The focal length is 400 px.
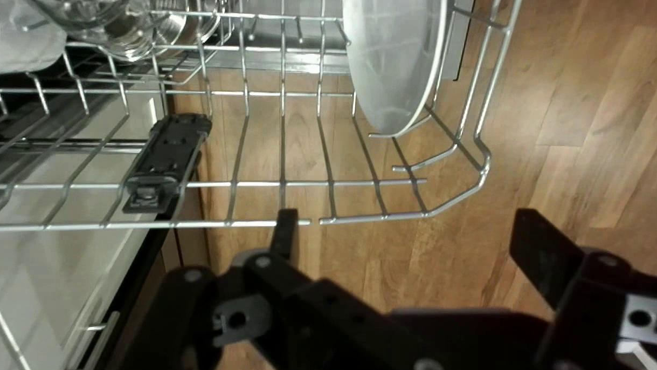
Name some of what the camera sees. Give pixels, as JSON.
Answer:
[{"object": "silver wire rack", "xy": [374, 218]}]

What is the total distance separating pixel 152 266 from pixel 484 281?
1167mm

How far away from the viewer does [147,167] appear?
34.6cm

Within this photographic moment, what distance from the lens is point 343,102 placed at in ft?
3.535

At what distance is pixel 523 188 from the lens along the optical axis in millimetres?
1260

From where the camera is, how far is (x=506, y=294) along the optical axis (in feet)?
4.955

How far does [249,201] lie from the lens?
1229 millimetres

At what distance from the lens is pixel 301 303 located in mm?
90

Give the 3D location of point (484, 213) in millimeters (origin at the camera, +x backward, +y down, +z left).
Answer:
(-1304, 94, -517)

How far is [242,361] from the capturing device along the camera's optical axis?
5.274 feet

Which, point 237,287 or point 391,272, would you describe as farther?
point 391,272

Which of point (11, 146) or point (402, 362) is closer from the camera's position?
point (402, 362)

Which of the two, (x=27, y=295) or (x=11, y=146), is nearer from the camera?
(x=11, y=146)

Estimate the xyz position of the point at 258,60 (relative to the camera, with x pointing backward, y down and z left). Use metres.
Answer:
(-0.800, -0.251, 0.141)

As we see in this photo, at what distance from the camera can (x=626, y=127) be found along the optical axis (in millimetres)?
1163

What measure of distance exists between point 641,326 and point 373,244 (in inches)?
49.47

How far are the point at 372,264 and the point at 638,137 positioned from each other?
91.7 centimetres

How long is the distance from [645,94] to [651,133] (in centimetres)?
14.2
